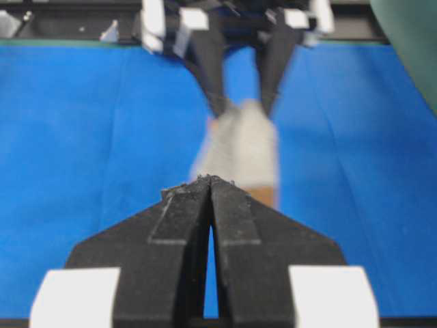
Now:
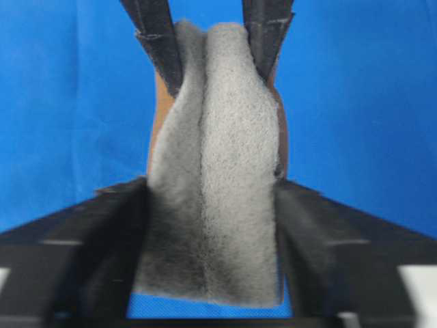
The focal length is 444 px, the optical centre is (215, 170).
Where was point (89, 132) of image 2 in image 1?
[113, 181]
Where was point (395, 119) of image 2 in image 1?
[313, 191]
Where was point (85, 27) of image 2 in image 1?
[117, 124]
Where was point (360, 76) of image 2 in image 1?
[292, 167]
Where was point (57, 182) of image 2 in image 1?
[88, 207]
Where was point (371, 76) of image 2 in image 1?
[299, 168]
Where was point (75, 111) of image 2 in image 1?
[105, 169]
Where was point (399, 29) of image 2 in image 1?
[319, 145]
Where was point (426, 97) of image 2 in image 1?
[332, 181]
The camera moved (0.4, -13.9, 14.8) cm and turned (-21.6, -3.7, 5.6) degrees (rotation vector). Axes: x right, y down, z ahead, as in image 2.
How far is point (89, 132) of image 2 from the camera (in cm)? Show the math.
Same point in image 1: (113, 181)
Lens distortion: small
Without the rotation = (113, 181) rotated by (21.6, 3.7, -5.6) degrees = (131, 17)
Disparity in y = 17 - 132 = -115 px
Pixels from centre = 17 - 170 = -153 px
Depth = (focal length * move down - pixels from centre * move ahead) / disparity = (444 * (-13.9) - (-153) * 14.8) / (-115) = (-6171.6 - (-2264.4)) / (-115) = -3907.2 / (-115) = 34.0 cm
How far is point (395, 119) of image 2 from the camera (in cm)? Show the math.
Same point in image 1: (313, 191)
Lens distortion: small
Without the rotation = (313, 191) rotated by (21.6, 3.7, -5.6) degrees = (344, 5)
Disparity in y = 5 - 119 = -114 px
Pixels from centre = 5 - 170 = -165 px
Depth = (focal length * move down - pixels from centre * move ahead) / disparity = (444 * (-13.9) - (-165) * 14.8) / (-114) = (-6171.6 - (-2442)) / (-114) = -3729.6 / (-114) = 32.7 cm
